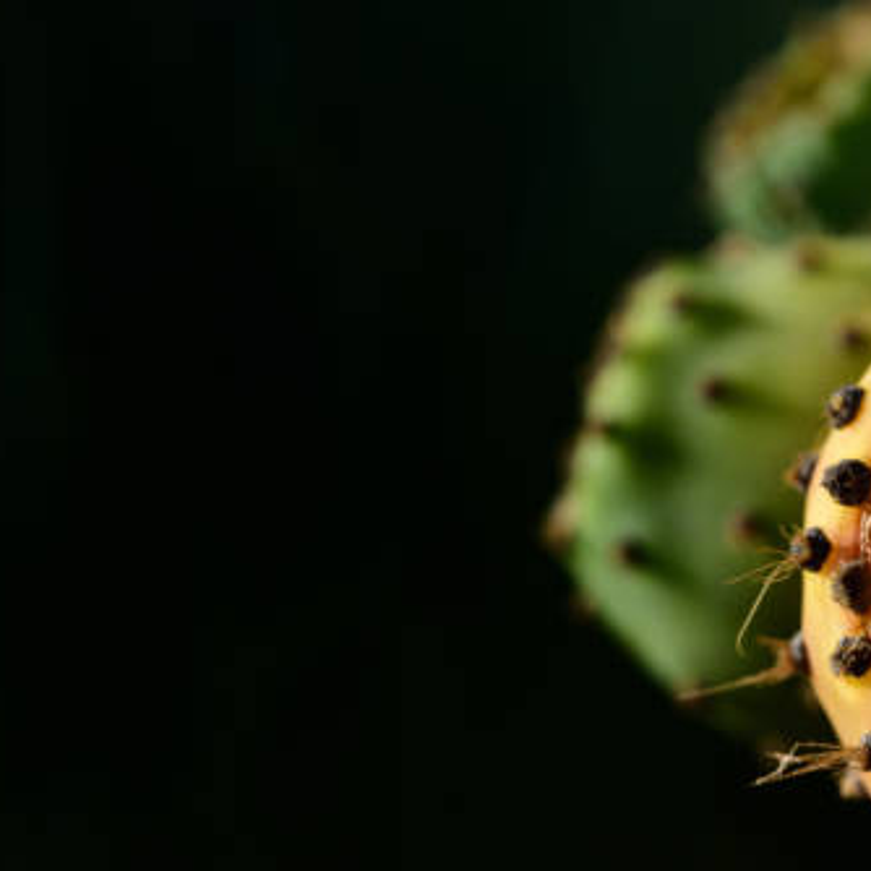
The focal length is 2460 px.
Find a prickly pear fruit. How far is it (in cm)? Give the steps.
Location: (715, 447)
Edges: (642, 661), (794, 243)
Span in pixels = √((794 − 642)² + (661 − 243)²) = 445 px
Actual span ≈ 3.9 cm
Distance = focal length × actual span / span in pixels = 2460 × 3.9 / 445 = 21.6 cm
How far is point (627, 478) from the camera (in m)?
0.219
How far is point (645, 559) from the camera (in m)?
0.217
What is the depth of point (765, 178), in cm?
28.0
